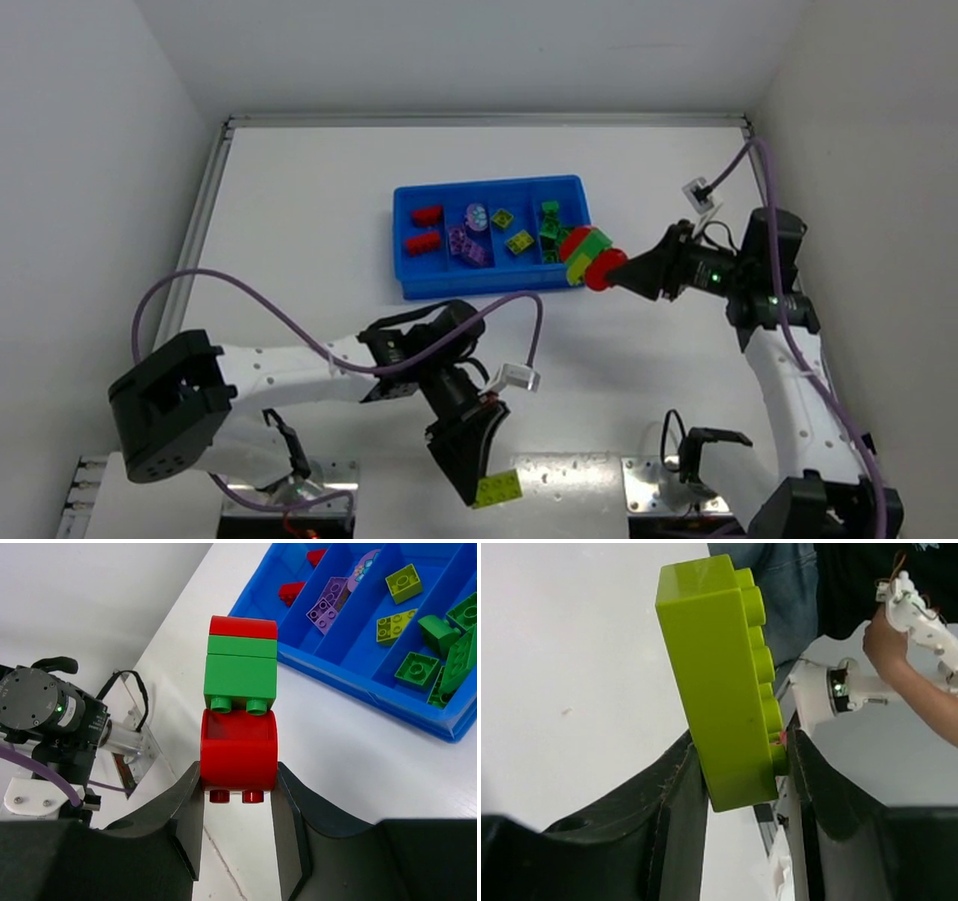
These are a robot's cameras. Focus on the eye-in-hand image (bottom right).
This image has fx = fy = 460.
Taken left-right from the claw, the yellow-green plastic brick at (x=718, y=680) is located 0.006 meters to the left.
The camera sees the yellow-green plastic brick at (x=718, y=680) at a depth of 0.111 meters.
